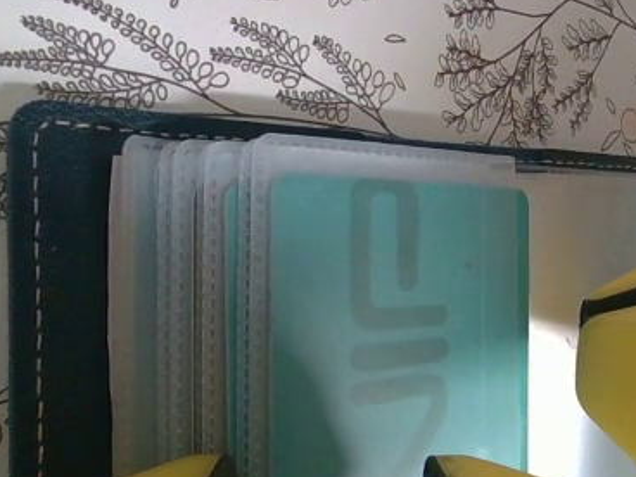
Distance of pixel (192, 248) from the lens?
It's 0.096 m away.
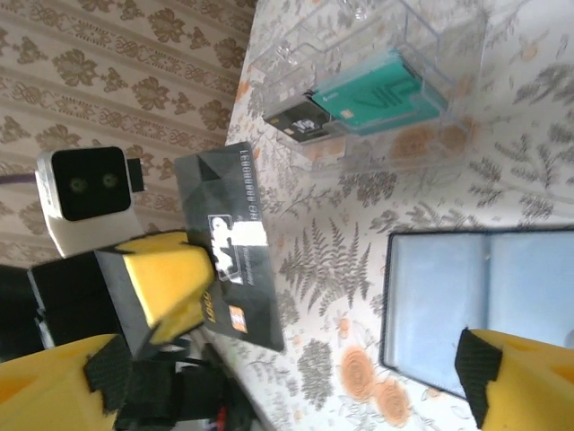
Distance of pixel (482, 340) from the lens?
It's 0.083 m away.
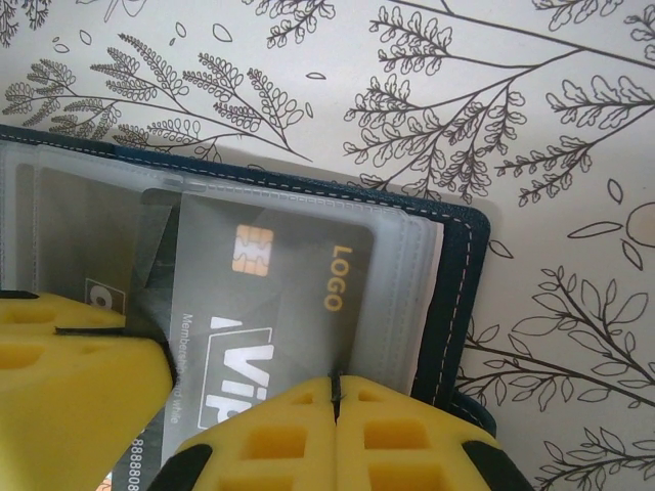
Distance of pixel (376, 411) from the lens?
It's 0.073 m away.
